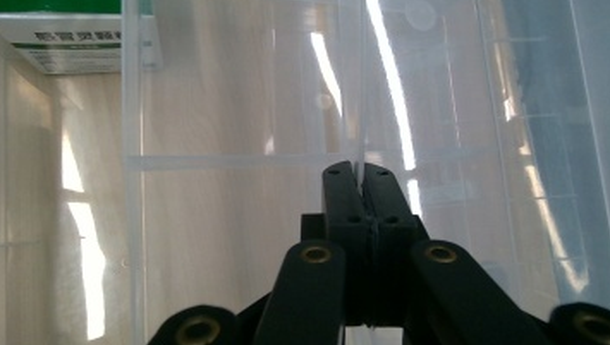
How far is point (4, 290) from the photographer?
0.240 meters

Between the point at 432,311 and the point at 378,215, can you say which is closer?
the point at 432,311

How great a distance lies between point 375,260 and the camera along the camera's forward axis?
0.079 metres

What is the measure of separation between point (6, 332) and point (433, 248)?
0.278m

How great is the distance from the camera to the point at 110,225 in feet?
0.855

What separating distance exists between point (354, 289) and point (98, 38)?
21.3cm

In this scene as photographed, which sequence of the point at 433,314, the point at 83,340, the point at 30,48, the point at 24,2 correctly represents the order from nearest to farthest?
the point at 433,314, the point at 24,2, the point at 30,48, the point at 83,340

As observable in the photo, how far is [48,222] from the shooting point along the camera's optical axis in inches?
9.84

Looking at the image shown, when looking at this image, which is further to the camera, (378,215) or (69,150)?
(69,150)

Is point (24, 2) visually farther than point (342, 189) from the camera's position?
Yes

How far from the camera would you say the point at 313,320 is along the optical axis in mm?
56

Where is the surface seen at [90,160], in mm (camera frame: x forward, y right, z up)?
(261, -146, 8)

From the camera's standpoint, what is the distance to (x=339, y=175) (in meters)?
0.111

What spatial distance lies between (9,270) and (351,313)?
0.254 meters

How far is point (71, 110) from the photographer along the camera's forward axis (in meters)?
0.261

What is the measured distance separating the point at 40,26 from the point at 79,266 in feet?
0.486

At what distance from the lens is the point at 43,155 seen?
25.3 cm

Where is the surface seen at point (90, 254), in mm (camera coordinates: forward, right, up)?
(255, -142, -55)

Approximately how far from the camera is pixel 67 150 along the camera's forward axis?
0.258m

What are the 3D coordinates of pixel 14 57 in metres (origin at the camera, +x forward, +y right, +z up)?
(0.255, -0.192, 0.076)

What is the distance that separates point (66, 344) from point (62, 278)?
41mm

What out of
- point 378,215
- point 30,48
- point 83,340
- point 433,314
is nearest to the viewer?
point 433,314

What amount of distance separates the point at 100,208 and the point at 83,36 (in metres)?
0.112
